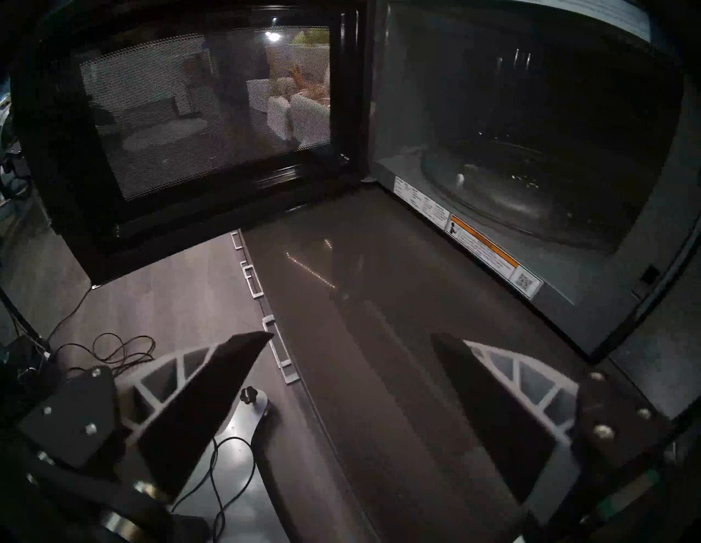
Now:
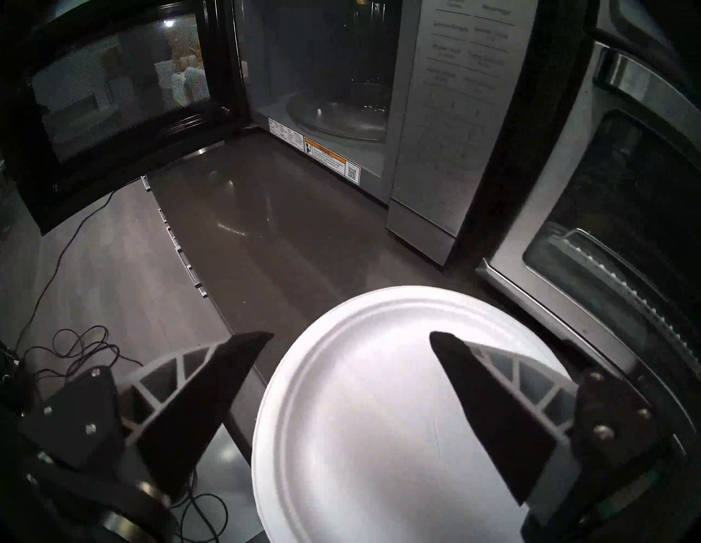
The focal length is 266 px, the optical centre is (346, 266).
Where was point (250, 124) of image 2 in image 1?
[366, 177]
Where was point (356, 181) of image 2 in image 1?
[527, 293]
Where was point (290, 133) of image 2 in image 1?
[428, 203]
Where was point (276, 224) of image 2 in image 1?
[426, 348]
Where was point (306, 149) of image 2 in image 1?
[449, 229]
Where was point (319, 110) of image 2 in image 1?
[460, 176]
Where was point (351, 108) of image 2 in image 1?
[499, 177]
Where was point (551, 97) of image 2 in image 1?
out of view
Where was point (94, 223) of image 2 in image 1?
hidden
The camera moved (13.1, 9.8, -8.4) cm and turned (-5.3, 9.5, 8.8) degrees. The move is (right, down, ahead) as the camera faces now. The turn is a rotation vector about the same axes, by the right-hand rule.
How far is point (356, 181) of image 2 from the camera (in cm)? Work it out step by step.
Same point in image 1: (527, 293)
Lens distortion: too large to triangulate
Depth by eye ≈ 37.5 cm
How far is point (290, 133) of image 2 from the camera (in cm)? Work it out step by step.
Same point in image 1: (428, 203)
Lens distortion: small
Without the rotation = (428, 203) rotated by (5.3, -9.5, -8.8) degrees = (371, 170)
Disparity in x = 371 − 290 = 81 px
Pixels from centre = 371 − 346 = 25 px
Depth = (focal length × move right − pixels from centre × move ahead) ÷ disparity = (266 × 13.1 − 25 × (-8.4)) ÷ 81 = (3484.6 − (-210)) ÷ 81 = 3694.6 ÷ 81 = 45.6 cm
